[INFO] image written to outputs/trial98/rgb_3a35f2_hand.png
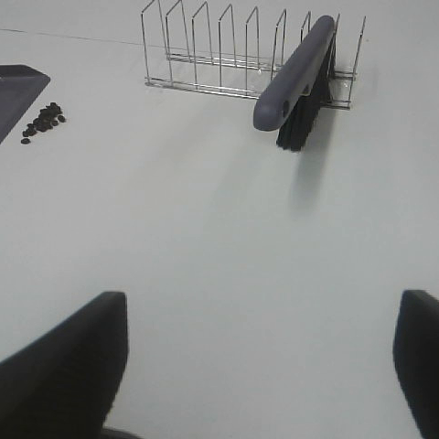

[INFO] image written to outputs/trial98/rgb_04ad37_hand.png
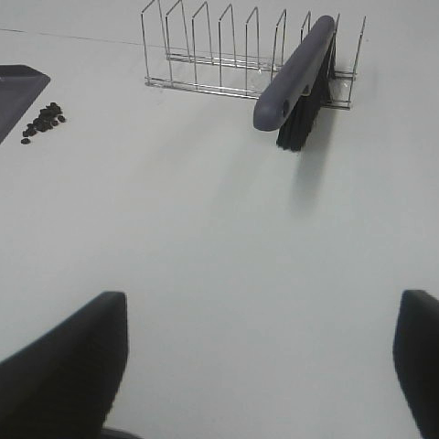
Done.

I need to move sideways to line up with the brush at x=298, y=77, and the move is 4.4 cm right.
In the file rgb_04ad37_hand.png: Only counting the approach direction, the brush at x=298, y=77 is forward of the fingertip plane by 36.9 cm.
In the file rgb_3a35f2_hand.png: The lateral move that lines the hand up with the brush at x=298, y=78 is 4.4 cm right.
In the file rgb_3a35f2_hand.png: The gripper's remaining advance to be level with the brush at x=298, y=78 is 36.6 cm.
